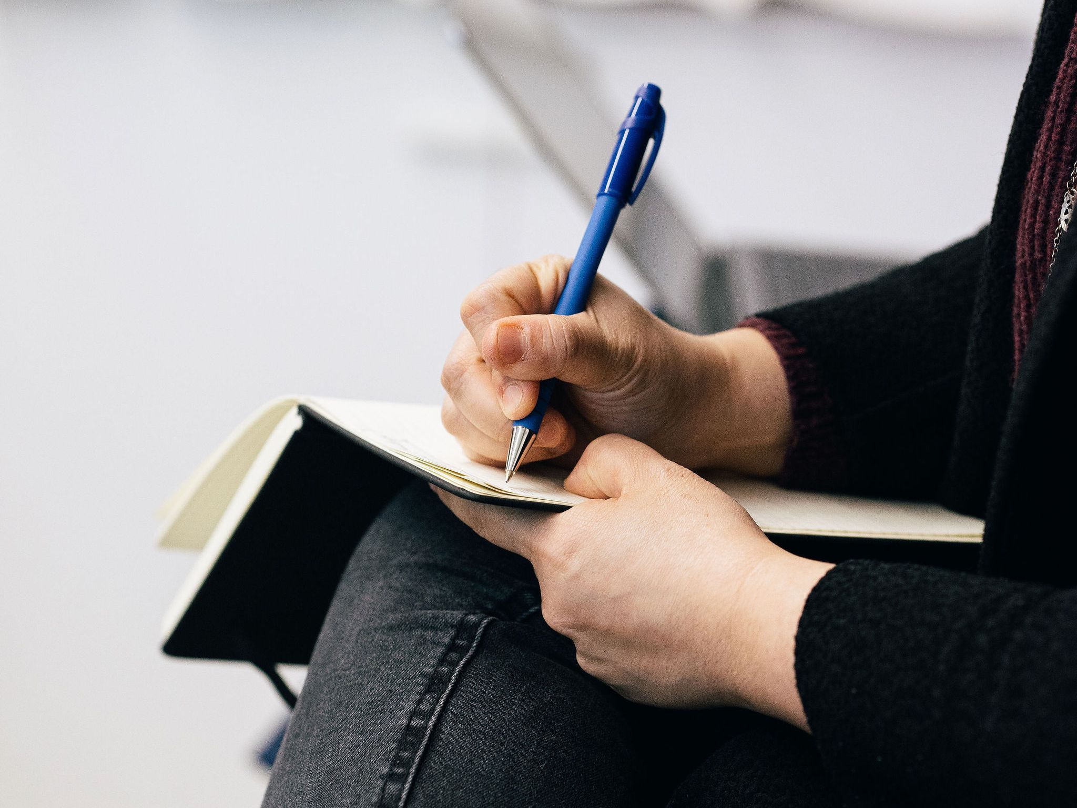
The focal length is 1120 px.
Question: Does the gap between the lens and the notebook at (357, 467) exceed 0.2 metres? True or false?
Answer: true

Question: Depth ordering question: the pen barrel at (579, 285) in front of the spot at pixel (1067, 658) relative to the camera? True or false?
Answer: false

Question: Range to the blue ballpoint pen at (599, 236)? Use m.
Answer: 0.346 metres

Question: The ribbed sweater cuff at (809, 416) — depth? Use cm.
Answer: 37.9 centimetres

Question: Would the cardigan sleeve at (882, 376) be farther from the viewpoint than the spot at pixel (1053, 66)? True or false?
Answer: true

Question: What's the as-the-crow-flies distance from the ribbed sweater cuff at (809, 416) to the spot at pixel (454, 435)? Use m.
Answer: 0.121 metres

